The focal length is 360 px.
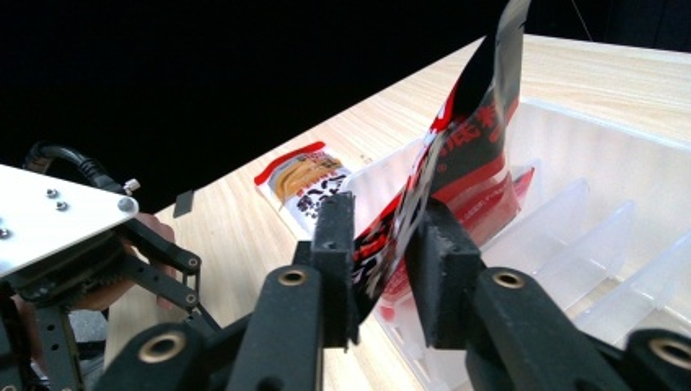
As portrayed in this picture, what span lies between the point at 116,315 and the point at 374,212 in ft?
0.849

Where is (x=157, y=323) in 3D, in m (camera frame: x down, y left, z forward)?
(0.106, 0.156, 0.292)

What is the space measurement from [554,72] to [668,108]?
0.126 m

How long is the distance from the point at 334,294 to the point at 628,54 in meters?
0.475

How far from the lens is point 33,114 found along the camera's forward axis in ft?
2.597

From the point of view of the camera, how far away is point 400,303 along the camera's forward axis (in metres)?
0.165

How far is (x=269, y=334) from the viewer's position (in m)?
0.056

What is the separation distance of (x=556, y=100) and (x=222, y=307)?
377mm

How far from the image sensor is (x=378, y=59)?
3.565 feet

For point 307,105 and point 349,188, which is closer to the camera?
point 349,188

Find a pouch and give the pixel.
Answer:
[457, 155]

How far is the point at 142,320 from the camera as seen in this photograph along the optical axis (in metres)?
0.300

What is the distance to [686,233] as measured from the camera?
152mm

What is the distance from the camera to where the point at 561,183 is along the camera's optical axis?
21.2 cm

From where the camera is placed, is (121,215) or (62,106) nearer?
(121,215)

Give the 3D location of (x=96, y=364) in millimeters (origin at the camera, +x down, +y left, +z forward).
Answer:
(520, 765, 1084)

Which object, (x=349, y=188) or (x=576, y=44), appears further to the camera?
(x=576, y=44)

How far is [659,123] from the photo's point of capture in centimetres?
29.5
